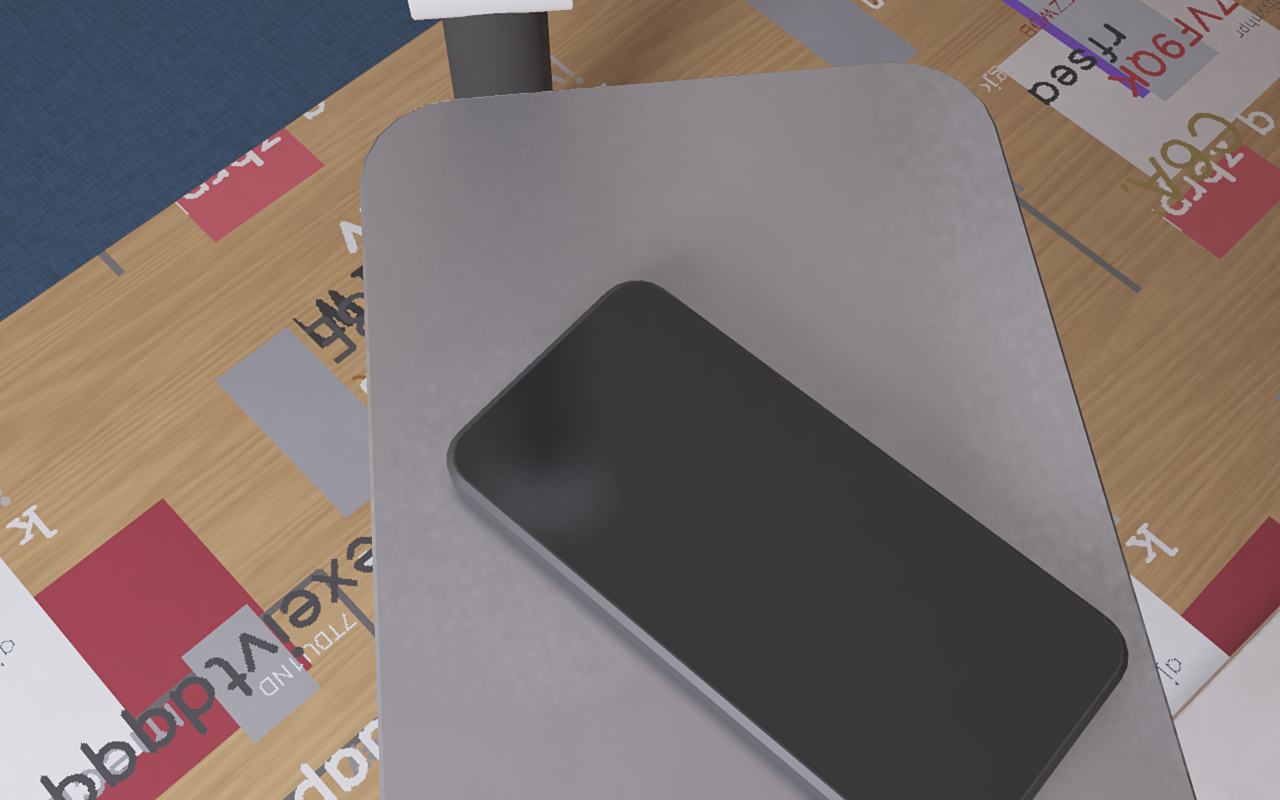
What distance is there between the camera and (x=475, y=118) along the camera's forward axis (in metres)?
0.379

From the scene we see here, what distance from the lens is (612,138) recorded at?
0.376 metres

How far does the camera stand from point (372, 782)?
0.546 m

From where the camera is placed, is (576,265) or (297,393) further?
(297,393)

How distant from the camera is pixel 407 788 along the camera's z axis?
0.296 meters

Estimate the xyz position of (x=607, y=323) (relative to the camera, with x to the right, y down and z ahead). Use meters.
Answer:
(-0.008, -0.018, 0.340)

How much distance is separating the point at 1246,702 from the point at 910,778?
0.295 metres

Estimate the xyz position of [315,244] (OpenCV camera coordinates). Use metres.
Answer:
(-0.149, -0.071, 0.662)

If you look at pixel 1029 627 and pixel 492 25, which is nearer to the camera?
pixel 1029 627

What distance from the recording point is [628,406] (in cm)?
32.9

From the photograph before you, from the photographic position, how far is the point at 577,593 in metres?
0.314

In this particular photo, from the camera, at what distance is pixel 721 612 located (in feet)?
1.003

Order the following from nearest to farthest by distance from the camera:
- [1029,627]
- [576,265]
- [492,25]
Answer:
[1029,627], [576,265], [492,25]

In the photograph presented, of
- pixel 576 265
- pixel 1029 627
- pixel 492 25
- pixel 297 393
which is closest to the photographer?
pixel 1029 627

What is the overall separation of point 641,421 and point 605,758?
0.075 m

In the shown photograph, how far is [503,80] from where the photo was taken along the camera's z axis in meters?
0.544

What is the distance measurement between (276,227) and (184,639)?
19.9cm

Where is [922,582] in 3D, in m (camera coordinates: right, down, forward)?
(0.061, 0.039, 0.309)

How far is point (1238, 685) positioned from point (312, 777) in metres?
0.347

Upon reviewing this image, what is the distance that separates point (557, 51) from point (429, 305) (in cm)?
39.7

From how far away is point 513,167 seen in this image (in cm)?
37.1

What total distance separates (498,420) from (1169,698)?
35.5 centimetres
